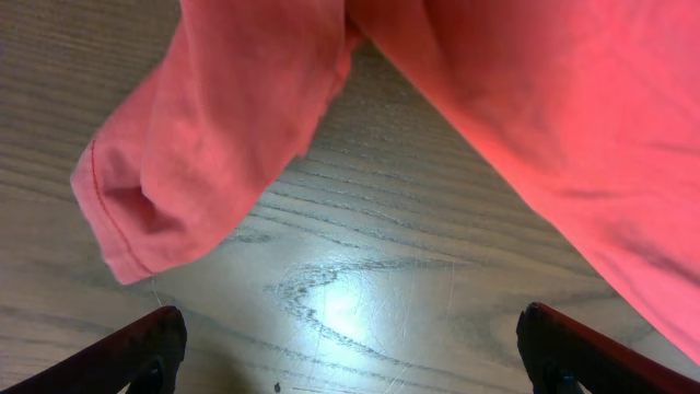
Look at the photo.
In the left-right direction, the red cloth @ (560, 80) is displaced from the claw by 4.0 inches right.
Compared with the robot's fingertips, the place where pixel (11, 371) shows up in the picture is lower.
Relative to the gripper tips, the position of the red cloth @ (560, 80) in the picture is higher.
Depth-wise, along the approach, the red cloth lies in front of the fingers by 4.4 inches.
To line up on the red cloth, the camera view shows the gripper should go up.
